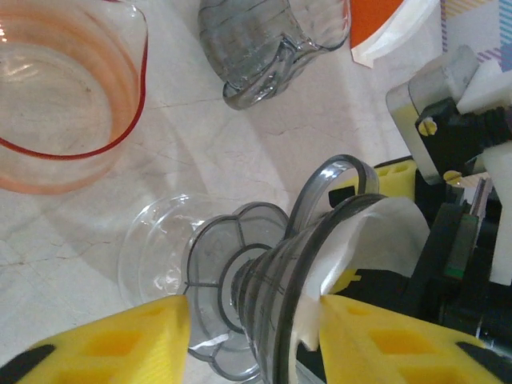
Relative to my fingers, the white coffee filter at 376,232 is on my right.
For the fingertips to be even with the white coffee filter at 376,232, the arm must advance 4 cm.
